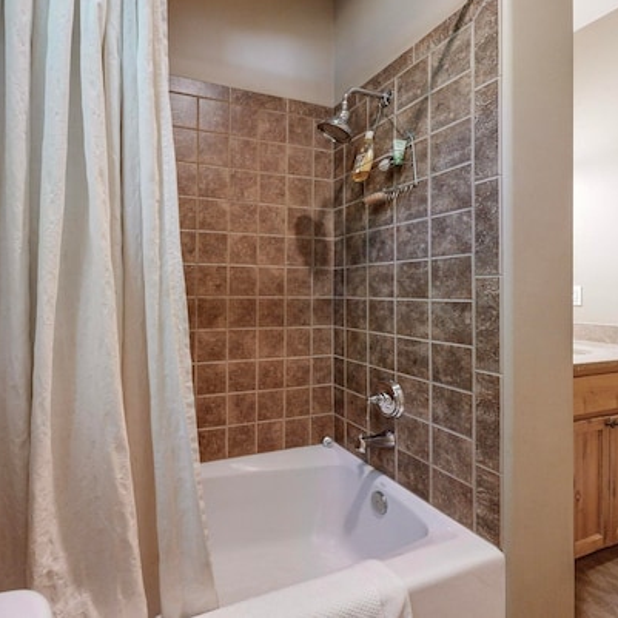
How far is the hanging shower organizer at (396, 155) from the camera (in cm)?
153.3
